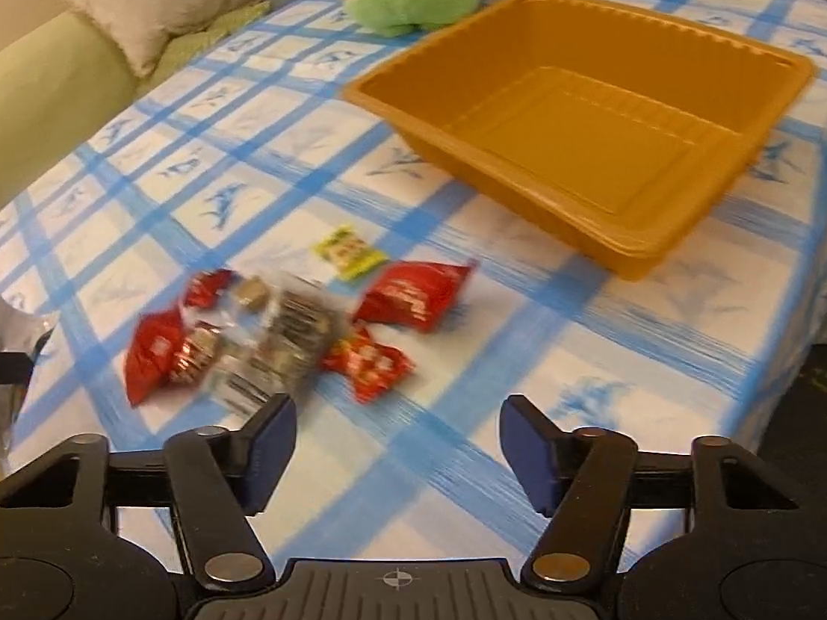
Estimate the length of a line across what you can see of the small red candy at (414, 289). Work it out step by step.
Actual size ≈ 3.5 cm
Edges: (414, 262), (414, 328)
Apparent size = 328 - 262 = 66 px
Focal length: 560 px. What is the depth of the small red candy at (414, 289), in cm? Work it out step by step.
Depth = focal length × actual size / apparent size = 560 × 3.5 / 66 = 29.7 cm
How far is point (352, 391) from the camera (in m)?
0.289
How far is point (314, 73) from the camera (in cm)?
60.5
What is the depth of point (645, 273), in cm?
28.2
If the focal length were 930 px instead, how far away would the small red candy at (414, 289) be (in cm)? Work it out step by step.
Depth = focal length × actual size / apparent size = 930 × 3.5 / 66 = 49.3 cm
